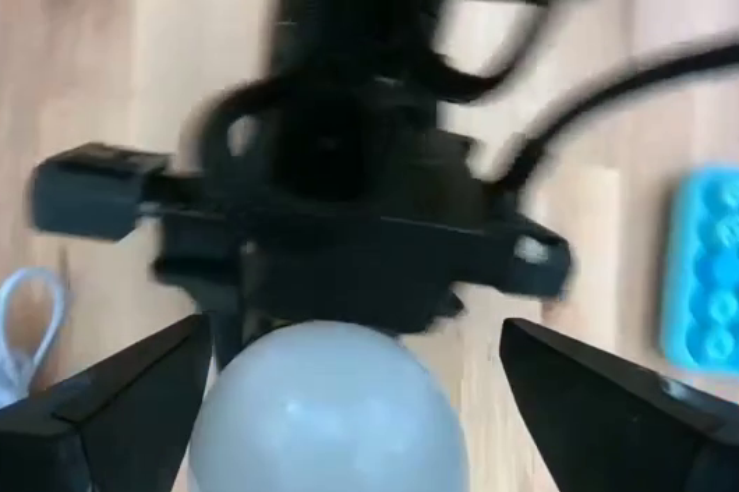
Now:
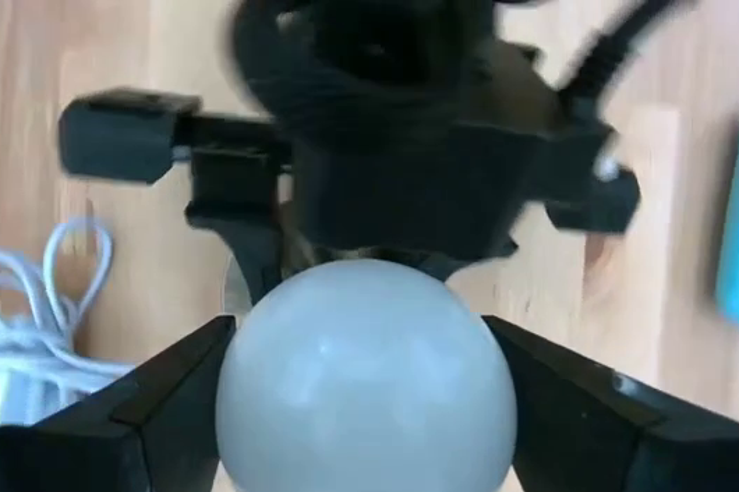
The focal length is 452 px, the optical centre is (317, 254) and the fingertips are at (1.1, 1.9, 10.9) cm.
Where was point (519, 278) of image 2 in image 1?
[481, 324]
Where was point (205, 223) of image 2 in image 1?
[173, 280]
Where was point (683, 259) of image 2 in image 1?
[631, 303]
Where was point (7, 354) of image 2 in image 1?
out of view
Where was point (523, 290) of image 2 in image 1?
[485, 336]
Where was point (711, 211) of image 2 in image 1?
[653, 260]
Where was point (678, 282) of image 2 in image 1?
[626, 324]
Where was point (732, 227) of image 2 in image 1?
[671, 275]
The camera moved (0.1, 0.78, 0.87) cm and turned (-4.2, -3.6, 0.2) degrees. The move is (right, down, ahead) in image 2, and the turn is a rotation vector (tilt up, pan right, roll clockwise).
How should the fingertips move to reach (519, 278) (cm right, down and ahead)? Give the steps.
Match in image 1: (481, 324)
Lens distortion: small, but the shift is too small to rely on once the turn is undone
Estimated depth ≈ 22.7 cm
Right of the camera = (x − centre x) × depth / focal length = (519 − 317) × 22.7 / 452 = 10.1 cm
Down from the camera = (y − centre y) × depth / focal length = (278 − 254) × 22.7 / 452 = 1.2 cm
Offset = (right, down, depth) − fingertips = (10.1, 1.2, 22.7) − (1.1, 1.9, 10.9) = (9.0, -0.7, 11.8) cm
Would closing now pinch that exact spot? no
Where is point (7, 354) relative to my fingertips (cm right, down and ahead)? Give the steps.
Match in image 1: out of view, so can't triangulate
Estimated depth ≈ 18.5 cm
Right of the camera ≈ -12.8 cm
Down from the camera ≈ 4.2 cm
Offset = (right, down, depth) − fingertips = (-12.8, 4.2, 18.5) − (1.1, 1.9, 10.9) = (-13.9, 2.3, 7.6) cm
Would closing now pinch that exact spot? no
